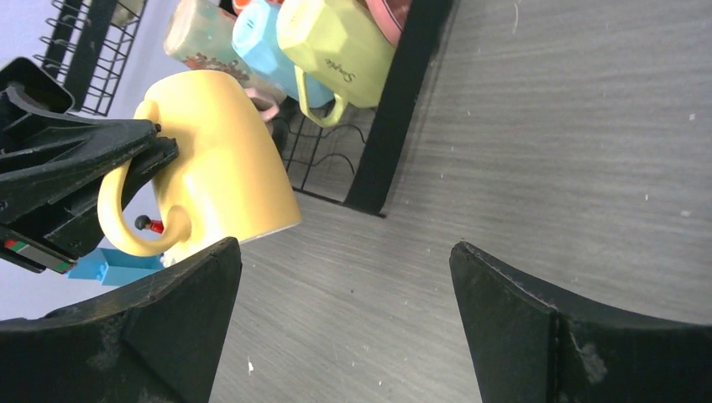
Query: In the camera image, which side of the hand is the yellow cup @ (221, 188) on: right or left?
Result: left
Query: In camera depth, does carrying the yellow cup @ (221, 188) to the light blue cup @ (255, 45) take it farther from the lens or closer to the lens?
Result: farther
Query: For the gripper to distance itself from the light blue cup @ (255, 45), does it need to move left or right?
Result: right
